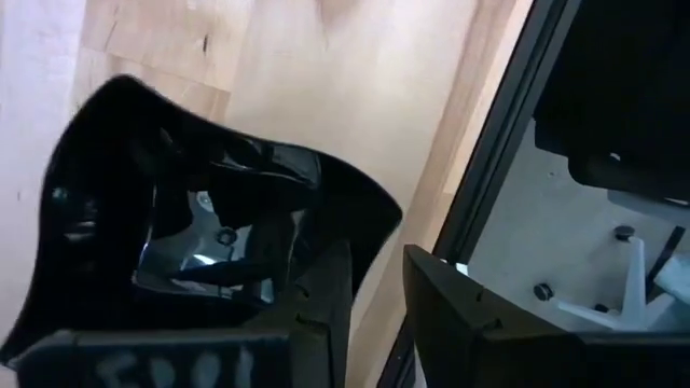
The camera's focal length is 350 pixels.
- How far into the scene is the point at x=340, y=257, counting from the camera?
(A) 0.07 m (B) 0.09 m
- B
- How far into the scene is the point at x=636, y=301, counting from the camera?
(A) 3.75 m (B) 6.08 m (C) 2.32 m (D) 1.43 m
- D
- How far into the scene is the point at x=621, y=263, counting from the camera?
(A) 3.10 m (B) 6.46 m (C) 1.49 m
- C
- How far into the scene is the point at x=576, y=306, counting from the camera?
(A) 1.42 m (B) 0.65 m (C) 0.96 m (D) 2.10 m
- A
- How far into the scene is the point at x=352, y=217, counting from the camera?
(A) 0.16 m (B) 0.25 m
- A
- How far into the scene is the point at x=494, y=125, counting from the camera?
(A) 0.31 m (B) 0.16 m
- B
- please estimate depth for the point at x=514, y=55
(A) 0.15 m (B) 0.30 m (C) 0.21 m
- A
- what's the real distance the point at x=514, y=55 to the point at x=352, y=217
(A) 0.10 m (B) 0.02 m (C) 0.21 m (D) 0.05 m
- A
